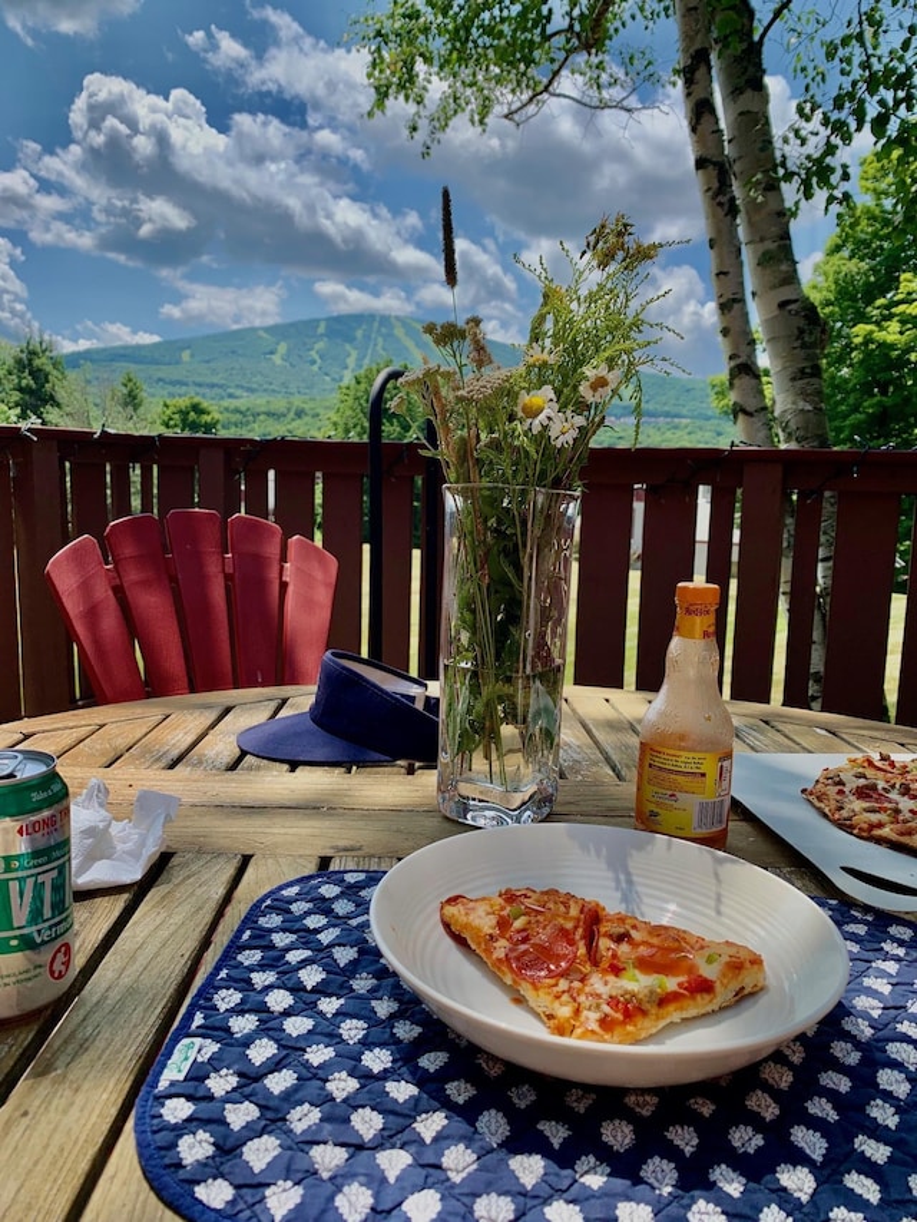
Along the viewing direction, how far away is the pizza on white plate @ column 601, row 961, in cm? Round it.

About 45 centimetres from the camera.

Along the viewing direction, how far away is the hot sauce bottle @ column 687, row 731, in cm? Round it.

About 59 centimetres from the camera.

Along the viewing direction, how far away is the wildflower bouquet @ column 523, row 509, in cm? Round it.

About 62 centimetres from the camera.

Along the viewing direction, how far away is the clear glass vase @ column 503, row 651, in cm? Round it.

About 63 centimetres from the camera.

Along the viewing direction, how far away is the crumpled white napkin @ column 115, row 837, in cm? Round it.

About 59 centimetres from the camera.

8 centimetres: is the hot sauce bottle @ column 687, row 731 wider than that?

no

